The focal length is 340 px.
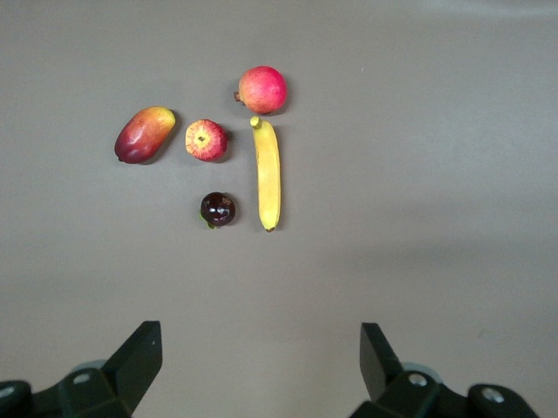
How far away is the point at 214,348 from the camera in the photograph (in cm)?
65.0

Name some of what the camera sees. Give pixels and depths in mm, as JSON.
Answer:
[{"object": "apple", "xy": [207, 141], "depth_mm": 551}]

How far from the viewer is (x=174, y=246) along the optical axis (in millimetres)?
636

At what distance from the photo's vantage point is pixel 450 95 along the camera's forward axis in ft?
1.912

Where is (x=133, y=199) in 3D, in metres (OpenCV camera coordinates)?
(-0.277, -0.024, 0.632)

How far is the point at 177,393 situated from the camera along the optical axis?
0.663 meters

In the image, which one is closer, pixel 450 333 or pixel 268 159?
pixel 268 159

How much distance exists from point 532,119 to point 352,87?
1.031ft

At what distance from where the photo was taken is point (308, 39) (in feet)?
1.928

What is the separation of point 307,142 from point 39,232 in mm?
540

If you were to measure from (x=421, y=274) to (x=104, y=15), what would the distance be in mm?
741

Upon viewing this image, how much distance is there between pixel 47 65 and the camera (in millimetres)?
615

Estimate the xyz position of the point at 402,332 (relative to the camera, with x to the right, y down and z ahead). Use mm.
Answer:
(225, 223, 626)

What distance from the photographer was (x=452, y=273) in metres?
0.611

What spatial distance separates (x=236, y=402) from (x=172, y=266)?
0.296 m

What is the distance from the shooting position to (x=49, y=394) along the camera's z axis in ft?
0.340
